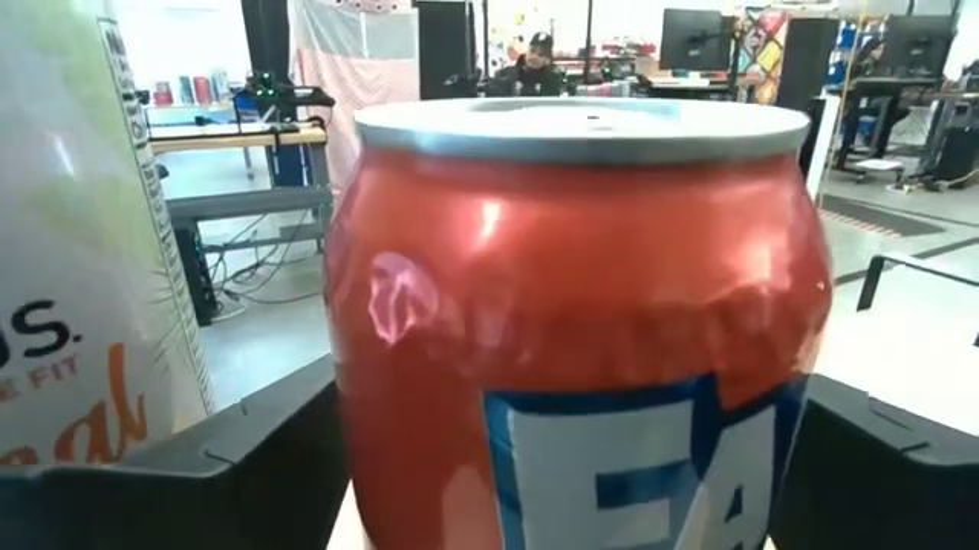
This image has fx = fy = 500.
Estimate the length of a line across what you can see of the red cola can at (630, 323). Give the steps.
Actual size ≈ 6.6 cm
Edge pixels: (332, 323), (823, 323)
Apparent size = 823 - 332 = 491 px
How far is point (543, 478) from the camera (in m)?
0.06
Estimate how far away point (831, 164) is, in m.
5.02
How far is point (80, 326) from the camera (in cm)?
6.8
